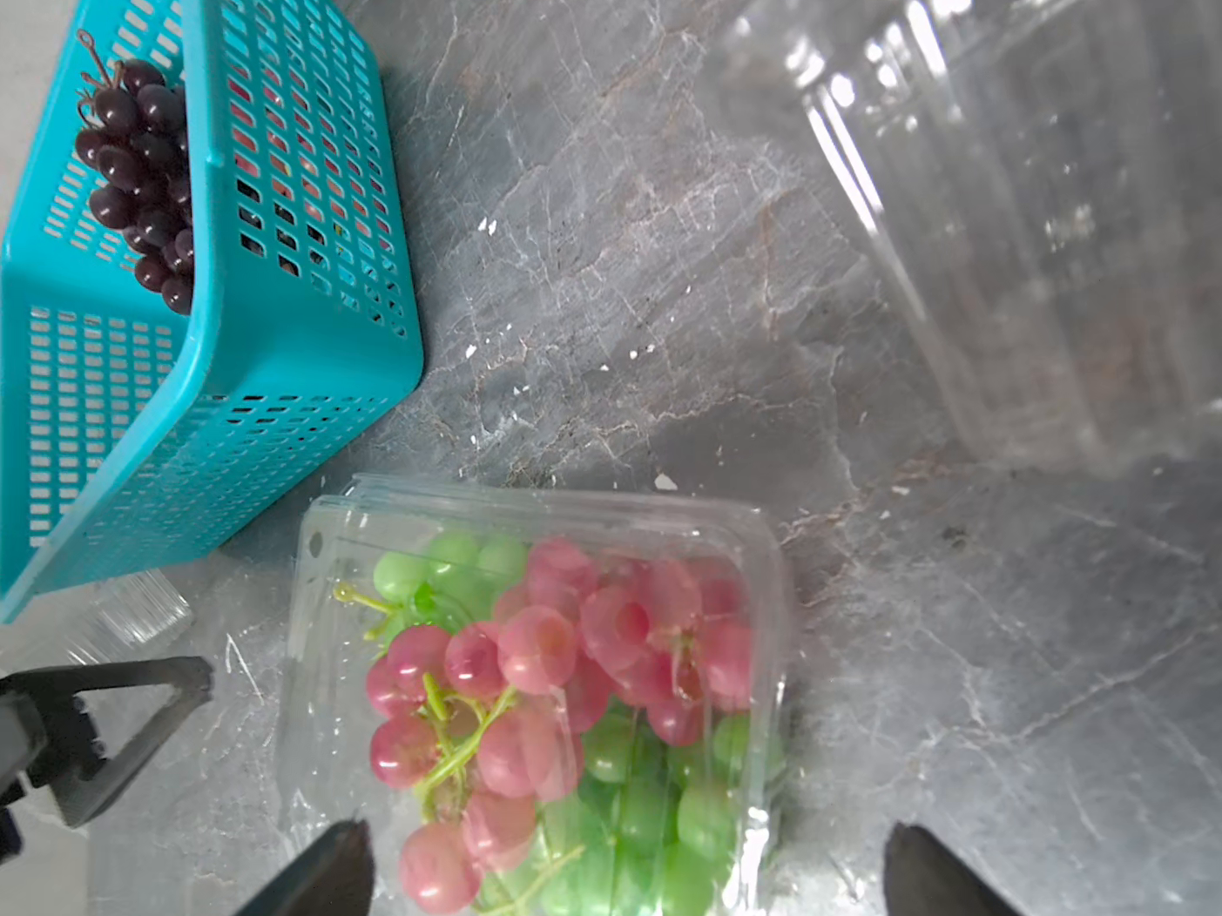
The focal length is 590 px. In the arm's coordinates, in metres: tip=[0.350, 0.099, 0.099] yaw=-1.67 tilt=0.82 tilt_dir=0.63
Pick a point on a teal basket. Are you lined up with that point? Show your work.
Teal basket: at (165, 420)
Where the gripper would land, going straight down: (824, 737)
Gap right in the image ~ -0.185 m
Gap up in the image ~ 0.091 m
Image right, in the arm's axes = (cos(yaw), sin(yaw)) = (cos(-1.67), sin(-1.67)) = (-0.099, -0.995)
Image up, in the arm's axes = (-sin(yaw), cos(yaw)) = (0.995, -0.099)
Move = gap right * image right + gap up * image up = -0.185 * (-0.099, -0.995) + 0.091 * (0.995, -0.099) = (0.109, 0.175) m
Goal = tip + move = (0.350, 0.099) + (0.109, 0.175) = (0.459, 0.274) m
Distance to move = sqrt(0.109**2 + 0.175**2) = 0.206 m
Lined up (within 0.02 m)? 0.206 >= 0.02, so no
